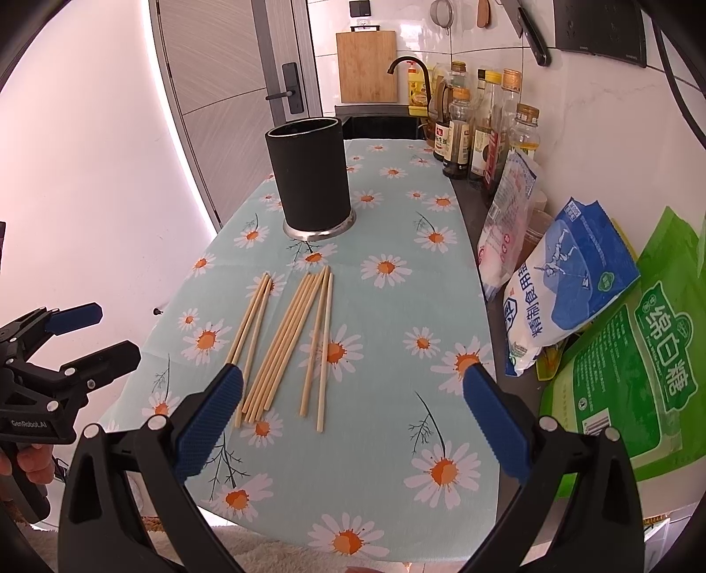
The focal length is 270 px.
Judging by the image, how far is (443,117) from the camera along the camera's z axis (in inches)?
19.54

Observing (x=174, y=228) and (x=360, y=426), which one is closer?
(x=360, y=426)

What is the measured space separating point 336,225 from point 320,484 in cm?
33.8

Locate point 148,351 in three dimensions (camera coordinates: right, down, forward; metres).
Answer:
(-0.273, 0.079, 0.282)

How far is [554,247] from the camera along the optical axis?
197 millimetres

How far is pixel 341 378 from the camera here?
248 millimetres

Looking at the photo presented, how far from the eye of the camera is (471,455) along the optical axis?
0.598ft

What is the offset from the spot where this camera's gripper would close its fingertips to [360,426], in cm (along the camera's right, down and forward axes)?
(0.7, 8.0, 8.6)

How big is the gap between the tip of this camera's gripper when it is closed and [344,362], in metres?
0.13

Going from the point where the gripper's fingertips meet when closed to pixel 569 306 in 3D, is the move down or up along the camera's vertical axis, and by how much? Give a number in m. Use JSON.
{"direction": "up", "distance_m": 0.025}

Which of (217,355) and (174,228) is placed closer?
(217,355)

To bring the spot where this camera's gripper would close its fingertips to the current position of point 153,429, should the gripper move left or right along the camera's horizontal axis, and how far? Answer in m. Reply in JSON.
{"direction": "left", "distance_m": 0.061}

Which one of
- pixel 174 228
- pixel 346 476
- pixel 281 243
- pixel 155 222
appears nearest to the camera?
pixel 346 476

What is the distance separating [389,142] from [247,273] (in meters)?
0.58

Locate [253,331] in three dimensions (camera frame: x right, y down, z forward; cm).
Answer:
(-11.2, 4.4, 29.4)

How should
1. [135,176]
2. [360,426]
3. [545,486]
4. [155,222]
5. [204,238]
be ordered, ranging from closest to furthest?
[545,486] < [360,426] < [135,176] < [155,222] < [204,238]

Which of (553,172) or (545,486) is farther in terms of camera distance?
(553,172)

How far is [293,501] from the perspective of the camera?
0.17 meters

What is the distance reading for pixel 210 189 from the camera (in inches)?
59.36

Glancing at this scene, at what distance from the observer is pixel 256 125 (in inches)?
46.38

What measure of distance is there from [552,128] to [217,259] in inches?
21.27

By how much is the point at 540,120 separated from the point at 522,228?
0.23 metres

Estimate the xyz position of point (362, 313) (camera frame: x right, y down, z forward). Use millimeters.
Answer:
(12, 23, 298)

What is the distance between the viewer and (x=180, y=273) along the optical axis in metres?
1.52

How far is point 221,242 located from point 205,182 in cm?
141.9

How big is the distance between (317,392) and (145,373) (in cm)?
22.9

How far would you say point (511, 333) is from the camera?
0.23 metres
